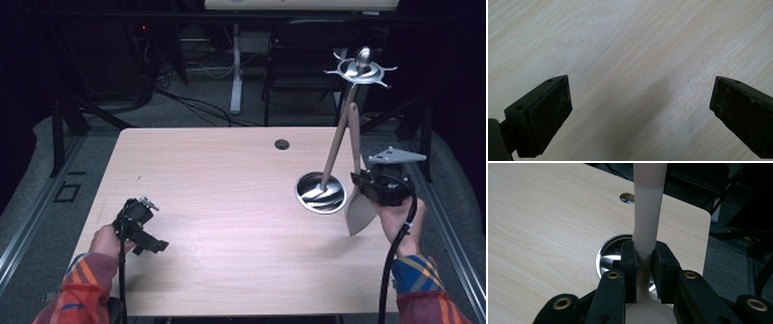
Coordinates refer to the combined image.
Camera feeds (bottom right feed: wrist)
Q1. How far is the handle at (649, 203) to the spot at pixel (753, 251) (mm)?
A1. 1488 millimetres.

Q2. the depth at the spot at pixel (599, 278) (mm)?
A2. 289 millimetres.

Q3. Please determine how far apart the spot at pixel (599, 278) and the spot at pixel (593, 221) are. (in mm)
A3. 151 millimetres.

